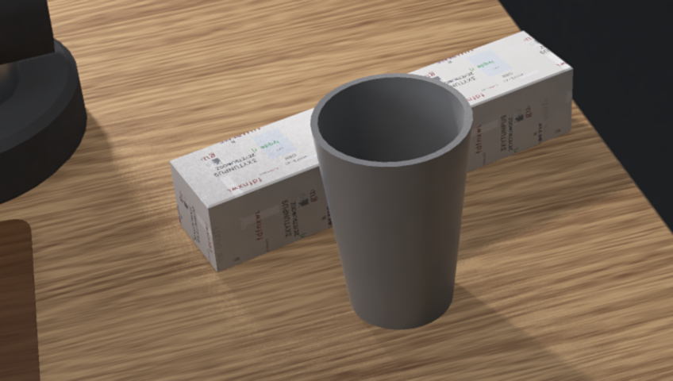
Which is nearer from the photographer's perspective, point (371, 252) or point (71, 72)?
point (371, 252)

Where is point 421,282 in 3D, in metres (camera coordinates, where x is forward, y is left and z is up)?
(0.630, -0.035, -0.038)

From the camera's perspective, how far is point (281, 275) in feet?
2.23

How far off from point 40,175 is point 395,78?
0.20 m

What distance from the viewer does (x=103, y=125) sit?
2.576 feet

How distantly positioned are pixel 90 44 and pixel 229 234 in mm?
220

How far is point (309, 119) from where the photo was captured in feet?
2.33

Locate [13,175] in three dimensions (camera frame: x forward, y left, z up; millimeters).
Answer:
(729, 155, 7)

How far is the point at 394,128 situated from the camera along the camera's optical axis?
64.5cm

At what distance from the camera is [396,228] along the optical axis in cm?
60.6

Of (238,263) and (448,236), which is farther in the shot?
(238,263)

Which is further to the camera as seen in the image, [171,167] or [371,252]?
[171,167]

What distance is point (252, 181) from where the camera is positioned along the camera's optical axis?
2.213 ft

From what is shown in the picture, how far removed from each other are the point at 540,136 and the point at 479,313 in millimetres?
126

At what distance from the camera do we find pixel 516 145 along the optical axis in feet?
2.42

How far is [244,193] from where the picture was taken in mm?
669

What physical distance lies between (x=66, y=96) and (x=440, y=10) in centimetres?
22.5
